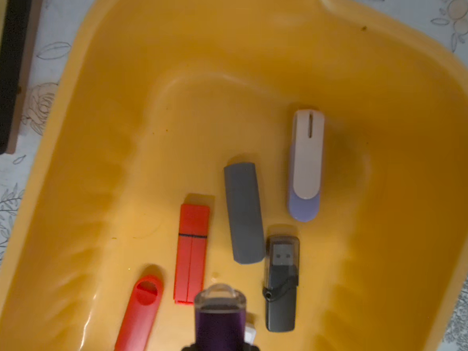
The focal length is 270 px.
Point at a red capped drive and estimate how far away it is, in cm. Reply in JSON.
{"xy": [191, 255], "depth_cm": 15.7}
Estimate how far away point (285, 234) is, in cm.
16.4
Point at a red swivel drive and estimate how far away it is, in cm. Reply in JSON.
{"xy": [134, 334], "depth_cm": 16.0}
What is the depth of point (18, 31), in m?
0.149
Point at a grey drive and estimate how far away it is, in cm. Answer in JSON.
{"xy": [244, 214], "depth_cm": 15.6}
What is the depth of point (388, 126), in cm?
13.6
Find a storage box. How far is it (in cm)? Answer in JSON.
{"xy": [452, 143], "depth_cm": 10.9}
